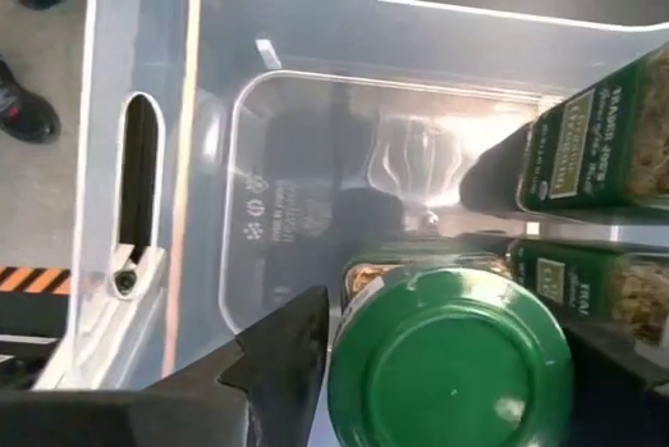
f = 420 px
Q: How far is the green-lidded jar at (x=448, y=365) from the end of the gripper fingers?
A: roughly 3.8 centimetres
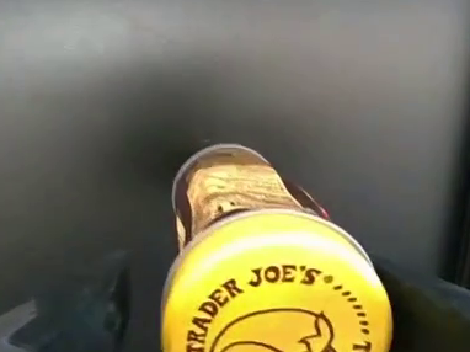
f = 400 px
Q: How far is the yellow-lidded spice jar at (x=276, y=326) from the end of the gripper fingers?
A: roughly 3.4 centimetres
